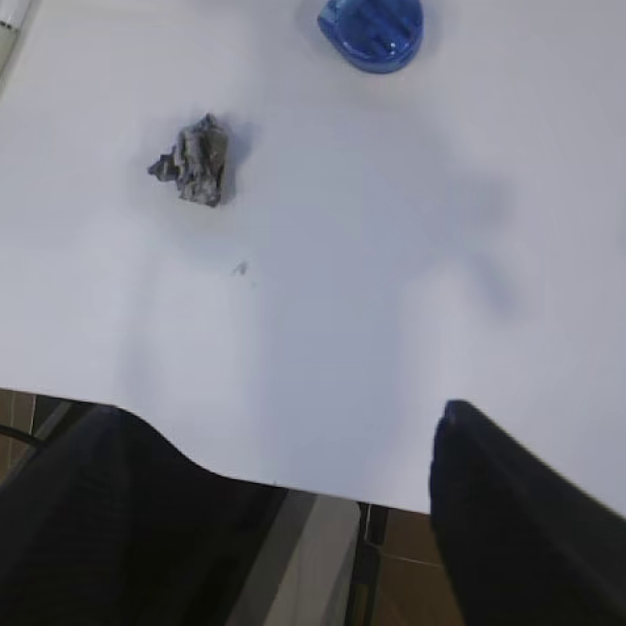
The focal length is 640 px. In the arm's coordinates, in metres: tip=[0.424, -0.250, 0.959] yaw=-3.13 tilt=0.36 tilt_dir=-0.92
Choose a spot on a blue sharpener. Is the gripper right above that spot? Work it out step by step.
Blue sharpener: at (370, 25)
Spot straight below the gripper: (350, 291)
Offset right in the image ≈ 0.006 m
Offset up in the image ≈ 0.110 m
Image right, in the arm's axes = (cos(yaw), sin(yaw)) = (cos(-3.13), sin(-3.13)) = (-1.000, -0.012)
Image up, in the arm's axes = (-sin(yaw), cos(yaw)) = (0.012, -1.000)
Move = offset right × image right + offset up × image up = 0.006 × (-1.000, -0.012) + 0.110 × (0.012, -1.000) = (-0.005, -0.110) m
Goal = tip + move = (0.424, -0.250) + (-0.005, -0.110) = (0.419, -0.360) m
Length of the move = √((-0.005)² + (-0.110)²) = 0.110 m
Lined up (within 0.02 m)? 0.110 ≥ 0.02, so no
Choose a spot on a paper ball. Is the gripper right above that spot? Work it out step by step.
Paper ball: at (197, 162)
Spot straight below the gripper: (350, 291)
Offset right in the image ≈ -0.064 m
Offset up in the image ≈ 0.056 m
Image right, in the arm's axes = (cos(yaw), sin(yaw)) = (cos(-3.13), sin(-3.13)) = (-1.000, -0.012)
Image up, in the arm's axes = (-sin(yaw), cos(yaw)) = (0.012, -1.000)
Move = offset right × image right + offset up × image up = -0.064 × (-1.000, -0.012) + 0.056 × (0.012, -1.000) = (0.065, -0.055) m
Goal = tip + move = (0.424, -0.250) + (0.065, -0.055) = (0.489, -0.305) m
Length of the move = √(0.065² + (-0.055)²) = 0.085 m
Lined up (within 0.02 m)? 0.085 ≥ 0.02, so no
